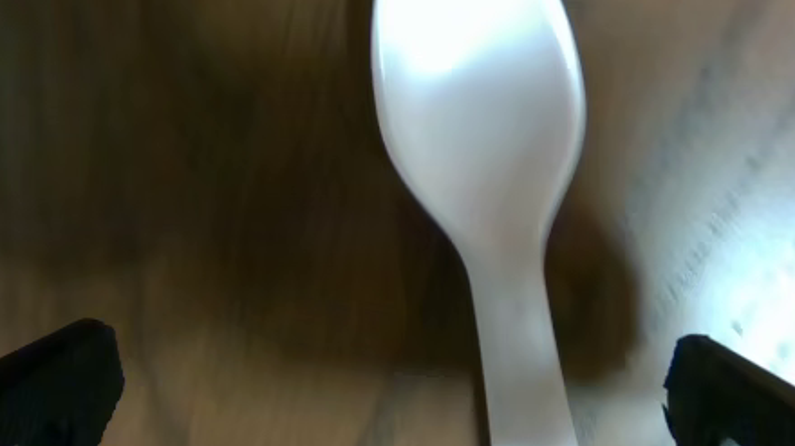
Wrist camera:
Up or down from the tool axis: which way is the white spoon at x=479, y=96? up
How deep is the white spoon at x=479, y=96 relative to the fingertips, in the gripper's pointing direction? ~0.021 m
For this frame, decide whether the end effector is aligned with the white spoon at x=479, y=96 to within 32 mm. no
